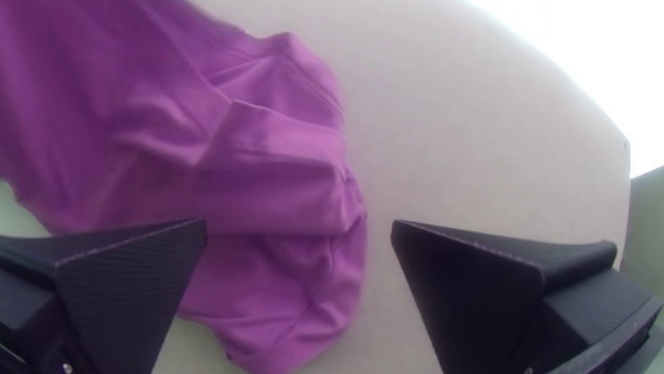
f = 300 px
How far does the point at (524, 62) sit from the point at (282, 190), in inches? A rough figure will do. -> 13 inches
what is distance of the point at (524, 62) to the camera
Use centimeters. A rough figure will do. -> 29 centimeters
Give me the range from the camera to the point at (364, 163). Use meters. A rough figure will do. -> 0.24 meters
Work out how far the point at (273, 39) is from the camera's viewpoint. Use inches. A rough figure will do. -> 7 inches
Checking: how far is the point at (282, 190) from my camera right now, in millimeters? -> 158 millimeters
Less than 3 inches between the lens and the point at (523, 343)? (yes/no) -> Yes
